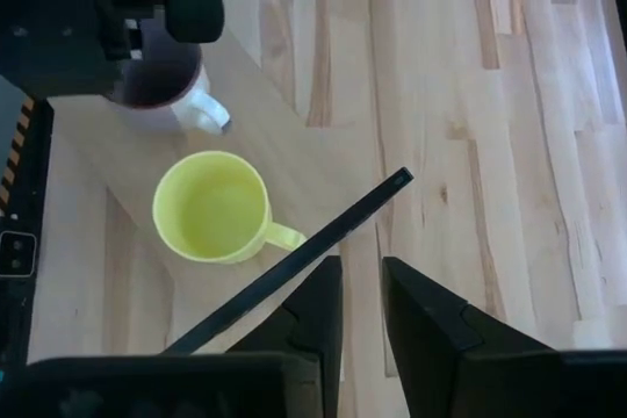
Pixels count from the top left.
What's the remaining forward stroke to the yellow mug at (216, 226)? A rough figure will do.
around 24 cm
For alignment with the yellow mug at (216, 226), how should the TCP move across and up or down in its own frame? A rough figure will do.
left: 13 cm / down: 9 cm
